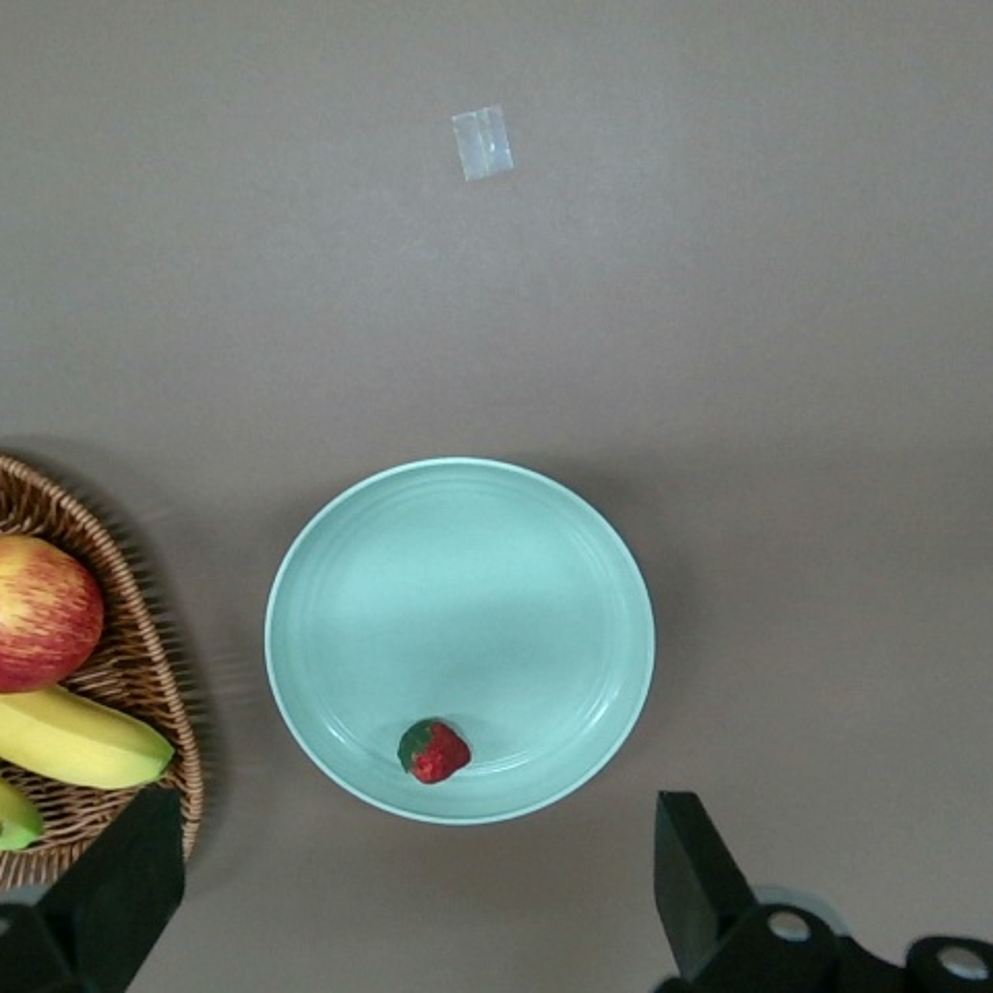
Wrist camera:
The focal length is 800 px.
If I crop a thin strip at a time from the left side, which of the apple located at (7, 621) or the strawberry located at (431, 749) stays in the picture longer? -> The strawberry
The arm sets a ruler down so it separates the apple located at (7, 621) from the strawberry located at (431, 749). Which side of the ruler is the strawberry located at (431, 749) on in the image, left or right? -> Right
